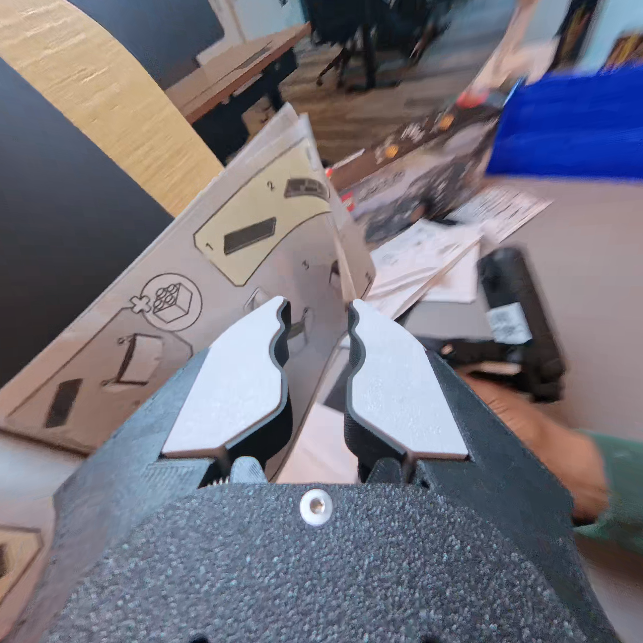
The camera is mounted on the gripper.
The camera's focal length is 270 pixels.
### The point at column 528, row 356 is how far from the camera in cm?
approx. 20.5 centimeters

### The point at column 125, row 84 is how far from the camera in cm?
approx. 12.3 centimeters

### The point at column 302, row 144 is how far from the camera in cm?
approx. 13.5 centimeters

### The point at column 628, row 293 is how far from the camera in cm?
approx. 31.4 centimeters

